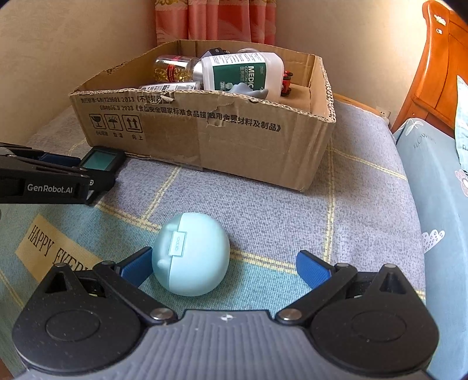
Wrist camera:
Is the round mint-green case @ [190, 254] too wide to fit between gripper fingers that open to 3 inches? no
With respect to the box @ [205, 137], what is the relative position of the round mint-green case @ [190, 254] along the camera's left/right, up/down and forward/back axes? 0.2 inches to the left / 3.2 inches down / 1.4 inches back
